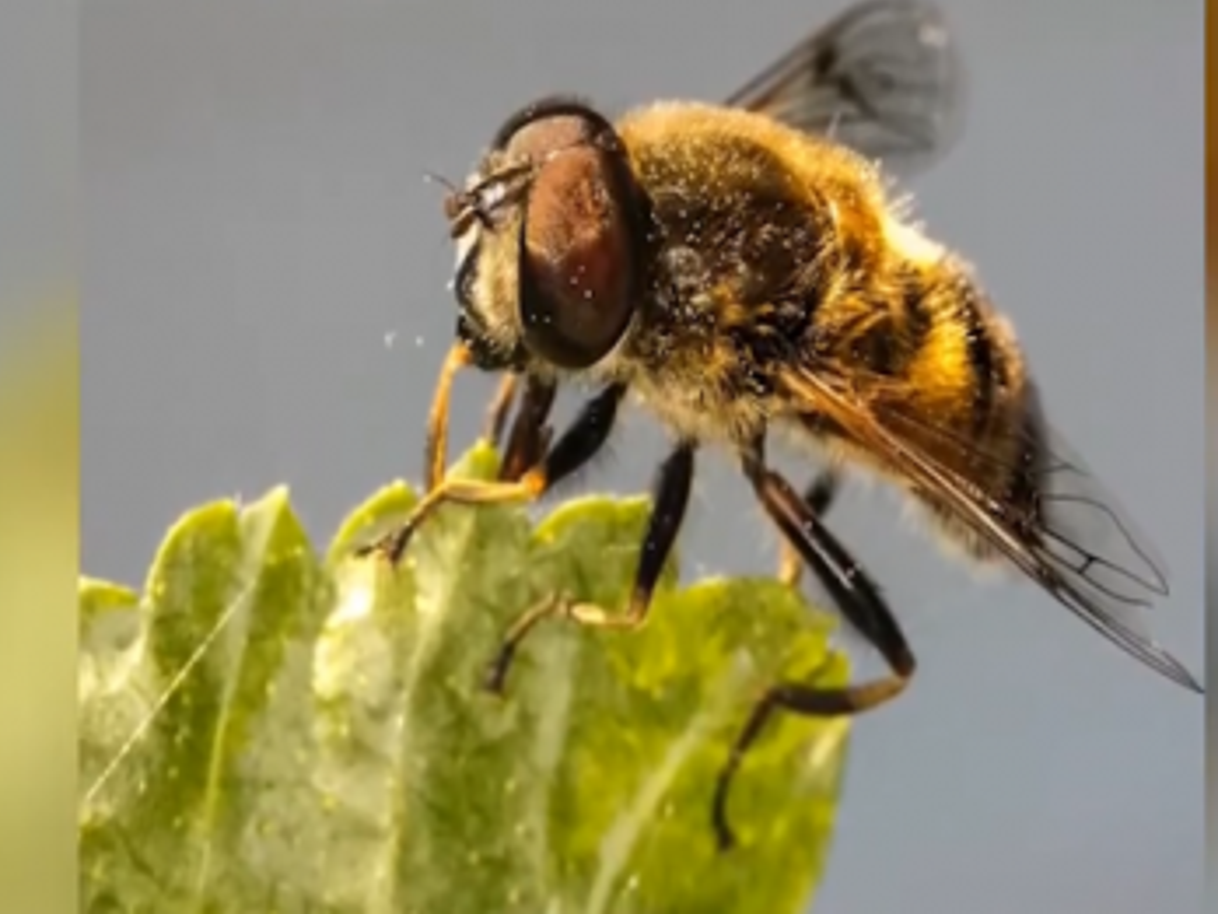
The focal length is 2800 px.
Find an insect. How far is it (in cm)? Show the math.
Pixel: (775, 334)
Edges: (502, 131), (1195, 684)
Size in the image = √((1195 - 502)² + (684 - 131)²) = 887 px
Physical size ≈ 1.3 cm
Depth = focal length × physical size / size in the image = 2800 × 1.3 / 887 = 4.1 cm
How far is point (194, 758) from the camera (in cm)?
4.1
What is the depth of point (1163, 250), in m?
0.040
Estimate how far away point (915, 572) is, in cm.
4.1
